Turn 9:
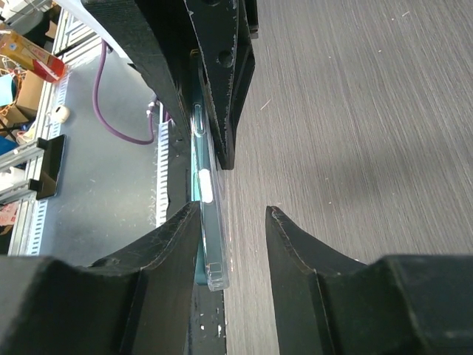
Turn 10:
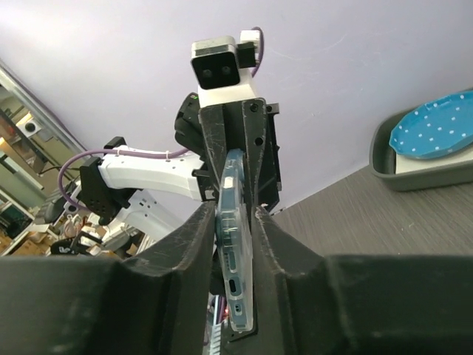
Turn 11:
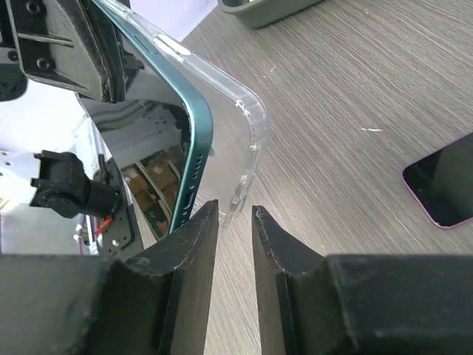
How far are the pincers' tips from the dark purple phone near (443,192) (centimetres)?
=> 23.2 centimetres in a straight line.
